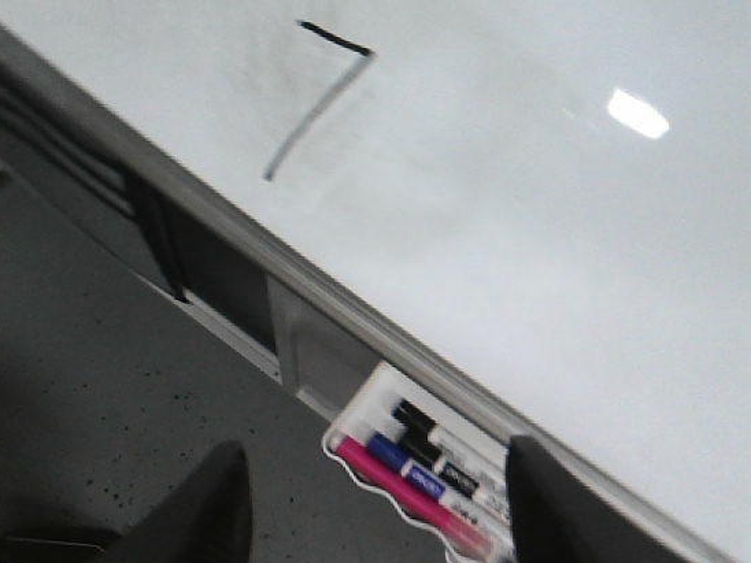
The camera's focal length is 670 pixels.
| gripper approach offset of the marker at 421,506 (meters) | 0.279 |
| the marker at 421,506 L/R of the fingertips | right |
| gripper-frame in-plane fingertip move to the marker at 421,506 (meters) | right by 0.028, then down by 0.218 |
